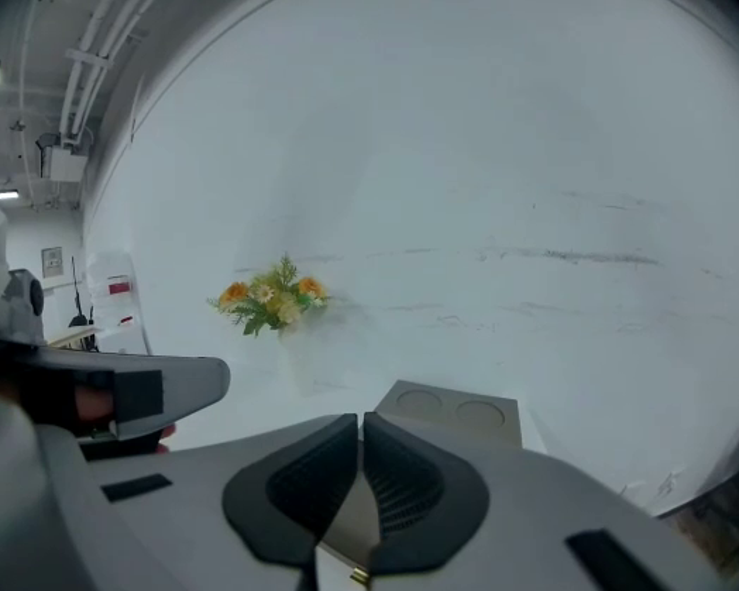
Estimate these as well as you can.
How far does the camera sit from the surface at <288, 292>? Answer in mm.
~386 millimeters.

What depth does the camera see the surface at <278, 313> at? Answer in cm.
~35.8 centimeters.

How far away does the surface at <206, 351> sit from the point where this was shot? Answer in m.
~0.643 meters.

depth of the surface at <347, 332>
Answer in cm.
~44.7 centimeters.

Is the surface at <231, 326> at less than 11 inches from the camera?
No.

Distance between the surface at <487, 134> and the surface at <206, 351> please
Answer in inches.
~39.2 inches.

